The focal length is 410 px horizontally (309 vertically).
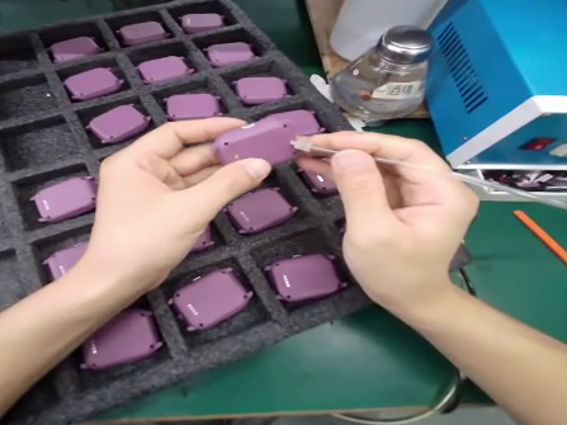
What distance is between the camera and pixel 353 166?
22.2cm

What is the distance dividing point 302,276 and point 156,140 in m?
0.161

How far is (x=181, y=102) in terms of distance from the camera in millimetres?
347

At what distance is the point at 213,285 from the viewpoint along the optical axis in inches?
11.49

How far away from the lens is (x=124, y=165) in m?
0.208

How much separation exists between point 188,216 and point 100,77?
0.252 m

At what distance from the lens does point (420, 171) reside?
0.736 feet

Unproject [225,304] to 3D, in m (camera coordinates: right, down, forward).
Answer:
(-0.041, 0.080, 0.289)

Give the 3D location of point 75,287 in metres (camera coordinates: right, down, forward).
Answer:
(-0.104, 0.049, 0.201)

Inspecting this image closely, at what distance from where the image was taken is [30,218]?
0.299m

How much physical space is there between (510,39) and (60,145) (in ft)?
1.196

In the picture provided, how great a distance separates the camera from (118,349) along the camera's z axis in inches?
10.43

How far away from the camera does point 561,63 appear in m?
0.285

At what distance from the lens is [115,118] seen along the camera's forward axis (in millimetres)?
331

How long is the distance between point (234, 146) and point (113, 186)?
7.2cm

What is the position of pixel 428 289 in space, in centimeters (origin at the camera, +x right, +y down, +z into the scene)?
(7.5, 5.2, 24.5)
